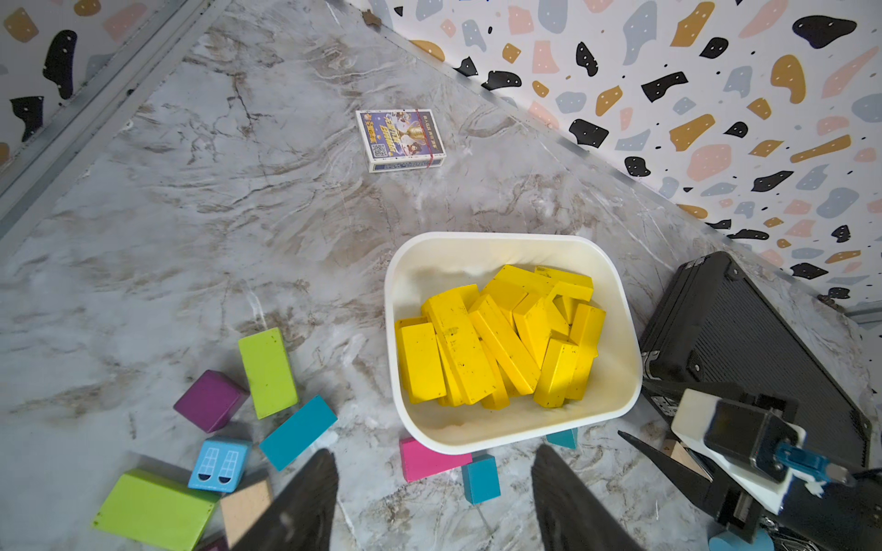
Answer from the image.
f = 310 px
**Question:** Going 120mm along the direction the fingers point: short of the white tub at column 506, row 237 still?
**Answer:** yes

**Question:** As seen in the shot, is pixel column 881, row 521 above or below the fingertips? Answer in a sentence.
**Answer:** In the shot, pixel column 881, row 521 is below the fingertips.

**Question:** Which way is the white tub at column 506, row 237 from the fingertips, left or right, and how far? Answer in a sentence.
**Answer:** The left/right displacement of the white tub at column 506, row 237 relative to the tool tip is 6.4cm right.

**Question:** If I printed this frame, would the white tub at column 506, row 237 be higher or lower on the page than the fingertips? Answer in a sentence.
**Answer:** The white tub at column 506, row 237 is higher in the frame.

